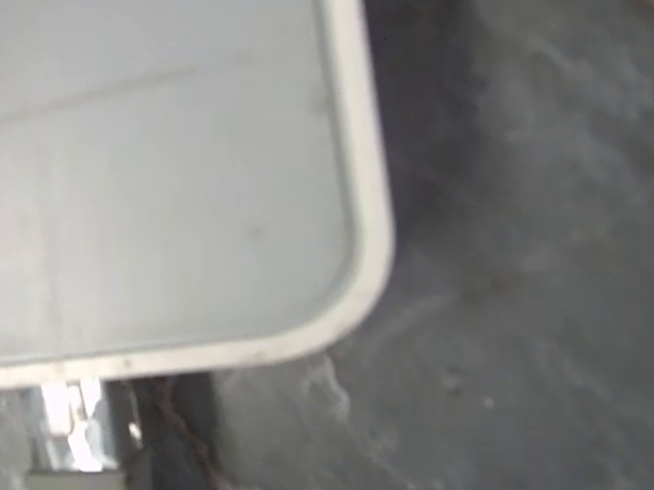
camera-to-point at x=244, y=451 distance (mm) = 88
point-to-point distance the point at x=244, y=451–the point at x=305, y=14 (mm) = 51
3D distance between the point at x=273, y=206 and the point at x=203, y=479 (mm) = 41
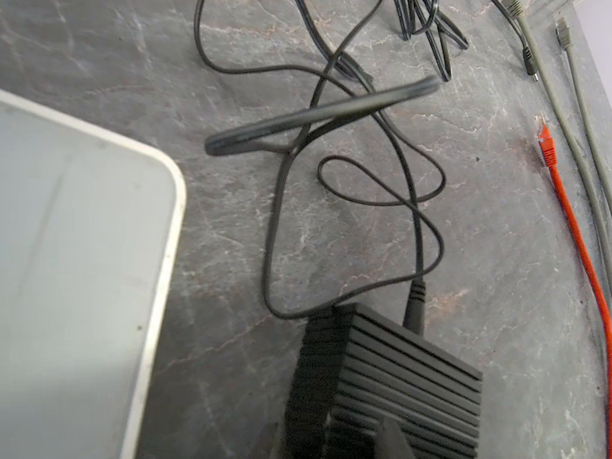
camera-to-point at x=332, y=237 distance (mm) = 142
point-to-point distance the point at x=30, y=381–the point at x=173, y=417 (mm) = 39
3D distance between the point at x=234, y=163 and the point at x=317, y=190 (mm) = 36
